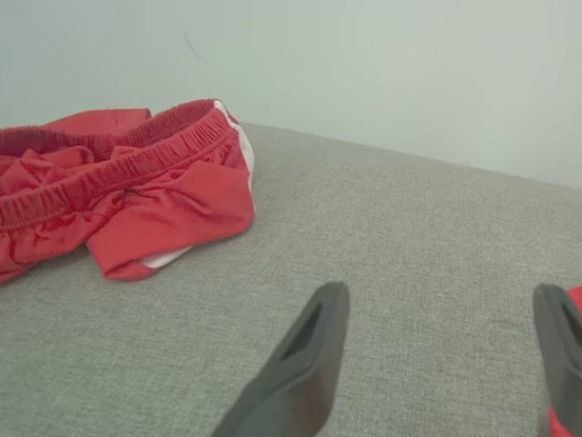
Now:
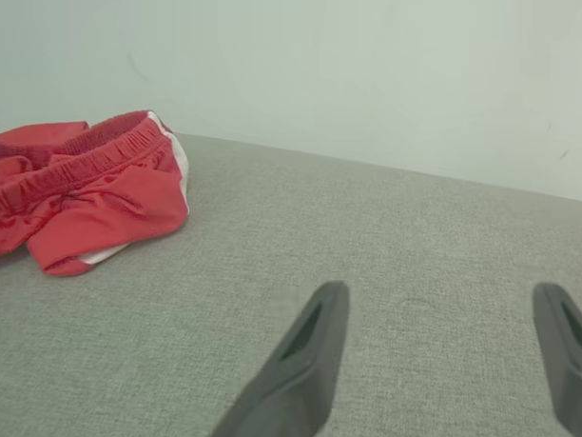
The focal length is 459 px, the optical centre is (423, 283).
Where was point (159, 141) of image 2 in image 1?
[226, 133]
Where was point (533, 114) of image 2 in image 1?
out of view
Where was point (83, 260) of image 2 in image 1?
[146, 263]
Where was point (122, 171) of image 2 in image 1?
[188, 167]
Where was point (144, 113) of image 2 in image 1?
[210, 102]
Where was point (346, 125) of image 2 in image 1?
[407, 115]
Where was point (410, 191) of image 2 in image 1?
[484, 192]
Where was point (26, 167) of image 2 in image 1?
[87, 158]
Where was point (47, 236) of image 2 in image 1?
[108, 236]
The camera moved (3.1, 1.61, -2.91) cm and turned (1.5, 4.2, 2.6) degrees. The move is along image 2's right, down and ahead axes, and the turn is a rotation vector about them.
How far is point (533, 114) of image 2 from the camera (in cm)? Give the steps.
Same point in image 1: out of view, so can't triangulate
Depth ≈ 62.6 cm
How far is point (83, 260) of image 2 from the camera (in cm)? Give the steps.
Same point in image 1: (146, 263)
Lens distortion: too large to triangulate
Depth ≈ 25.4 cm
